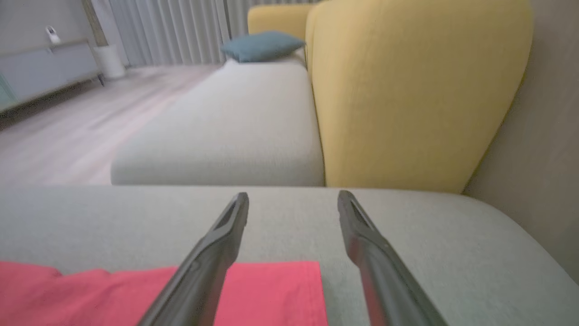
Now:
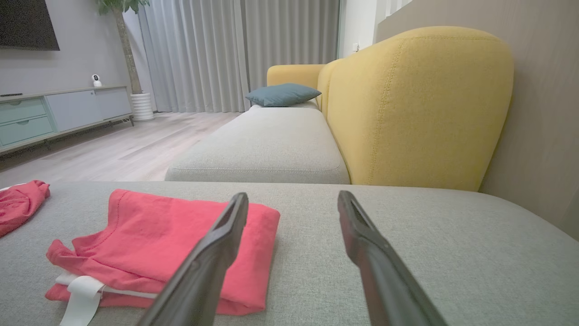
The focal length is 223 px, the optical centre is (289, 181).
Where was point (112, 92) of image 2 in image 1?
[72, 49]
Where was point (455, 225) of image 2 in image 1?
[423, 271]
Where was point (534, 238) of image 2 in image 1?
[517, 289]
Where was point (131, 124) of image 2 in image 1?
[100, 83]
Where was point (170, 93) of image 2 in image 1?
[141, 43]
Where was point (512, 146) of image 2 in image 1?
[513, 139]
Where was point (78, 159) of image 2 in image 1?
[43, 131]
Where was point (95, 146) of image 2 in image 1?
[61, 113]
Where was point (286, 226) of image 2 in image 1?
hidden
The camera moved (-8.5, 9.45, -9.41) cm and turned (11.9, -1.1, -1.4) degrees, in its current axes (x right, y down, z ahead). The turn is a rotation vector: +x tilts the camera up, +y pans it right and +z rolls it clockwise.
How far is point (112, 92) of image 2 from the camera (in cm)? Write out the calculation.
Match in image 1: (72, 49)
Lens distortion: too large to triangulate
Estimated depth ≈ 247.0 cm
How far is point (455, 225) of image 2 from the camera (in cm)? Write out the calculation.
Match in image 1: (423, 271)
Lens distortion: small
Corrected for the turn = (423, 271) rotated by (-11.9, 1.1, 1.4) degrees = (442, 336)
Disparity in y = 336 - 225 = 111 px
Pixels from centre = 336 - 181 = 155 px
Depth = (focal length * move down - pixels from centre * move ahead) / disparity = (223 * 9.45 - 155 * (-9.41)) / 111 = (2107.35 - (-1458.55)) / 111 = 3565.9 / 111 = 32.1 cm
